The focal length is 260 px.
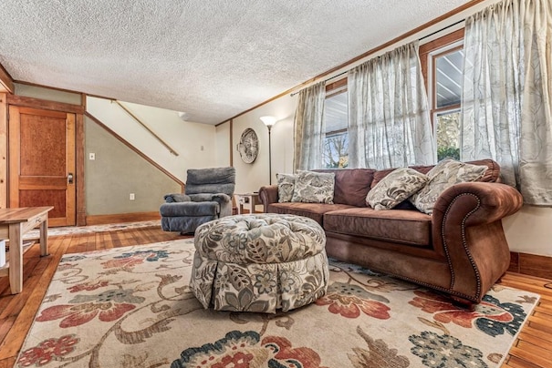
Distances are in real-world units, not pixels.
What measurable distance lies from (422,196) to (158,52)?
3055 mm

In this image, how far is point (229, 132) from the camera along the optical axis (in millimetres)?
5858

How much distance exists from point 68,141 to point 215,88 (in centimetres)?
254

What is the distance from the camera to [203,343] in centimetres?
106

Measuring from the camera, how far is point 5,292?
1.60 m

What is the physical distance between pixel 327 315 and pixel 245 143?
14.3 feet

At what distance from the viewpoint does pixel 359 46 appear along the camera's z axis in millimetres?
2862

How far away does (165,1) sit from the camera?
2.14 metres

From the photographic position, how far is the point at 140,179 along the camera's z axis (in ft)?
16.0

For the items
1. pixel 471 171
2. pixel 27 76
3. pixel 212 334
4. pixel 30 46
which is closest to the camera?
pixel 212 334

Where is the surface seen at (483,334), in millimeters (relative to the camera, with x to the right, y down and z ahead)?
(913, 667, 1132)

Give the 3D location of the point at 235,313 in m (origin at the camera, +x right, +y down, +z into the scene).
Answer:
(-0.20, 0.66, 1.30)

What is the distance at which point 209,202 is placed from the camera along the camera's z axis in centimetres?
339

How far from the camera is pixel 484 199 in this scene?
1.27 meters

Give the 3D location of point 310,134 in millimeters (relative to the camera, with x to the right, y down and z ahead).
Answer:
(487, -696, 3643)

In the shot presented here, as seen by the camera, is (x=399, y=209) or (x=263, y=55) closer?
(x=399, y=209)

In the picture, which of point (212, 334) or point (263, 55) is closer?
point (212, 334)

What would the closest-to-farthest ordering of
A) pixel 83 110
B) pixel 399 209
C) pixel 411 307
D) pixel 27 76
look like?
pixel 411 307, pixel 399 209, pixel 27 76, pixel 83 110

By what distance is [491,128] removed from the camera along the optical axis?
2.03 m

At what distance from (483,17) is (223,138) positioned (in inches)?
194

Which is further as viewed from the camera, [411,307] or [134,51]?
[134,51]

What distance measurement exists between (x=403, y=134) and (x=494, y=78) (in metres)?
0.78

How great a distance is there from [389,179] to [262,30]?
1.86 meters
